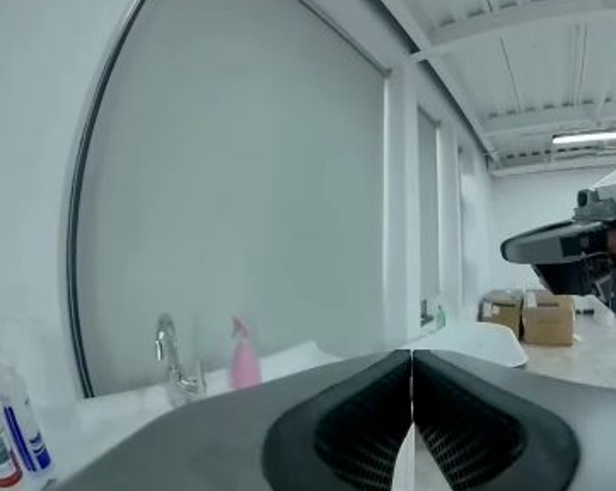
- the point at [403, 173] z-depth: 1508 mm
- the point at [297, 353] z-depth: 948 mm
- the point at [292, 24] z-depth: 1082 mm
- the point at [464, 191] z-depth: 2692 mm
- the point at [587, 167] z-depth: 2173 mm
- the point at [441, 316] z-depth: 1944 mm
